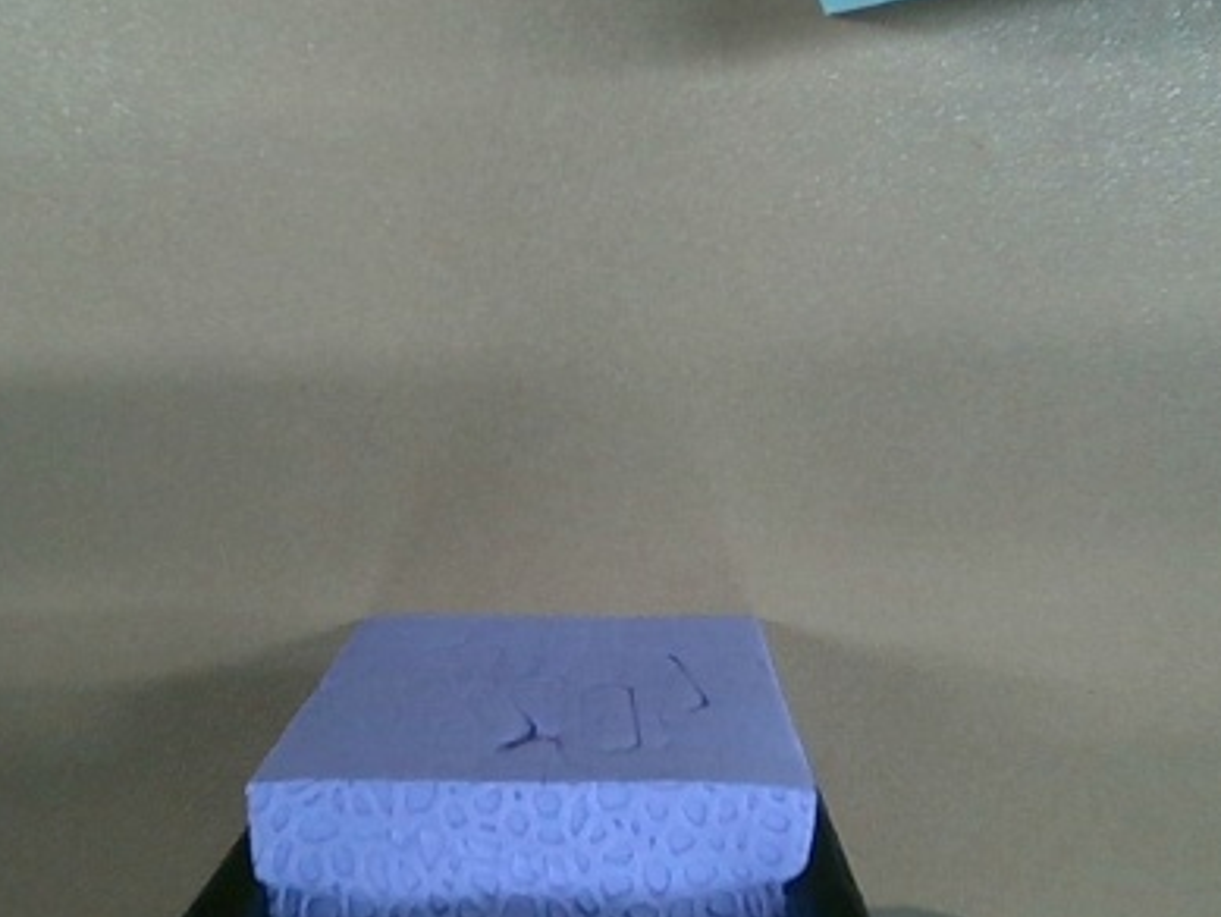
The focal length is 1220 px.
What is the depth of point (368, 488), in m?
0.18
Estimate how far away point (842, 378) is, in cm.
18.0
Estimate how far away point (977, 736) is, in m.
0.19
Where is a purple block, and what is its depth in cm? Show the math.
Pixel: (535, 824)
Opposite edges: (265, 880), (786, 880)
Size in pixels = 786 - 265 = 521 px
Actual size ≈ 5.6 cm
Distance = focal length · actual size / size in pixels = 1220 · 5.6 / 521 = 13.1 cm
